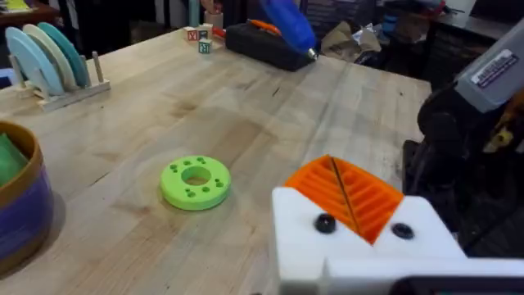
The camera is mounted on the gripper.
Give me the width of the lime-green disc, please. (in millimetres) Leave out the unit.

86

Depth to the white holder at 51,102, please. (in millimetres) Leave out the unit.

498

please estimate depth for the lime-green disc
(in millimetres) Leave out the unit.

407

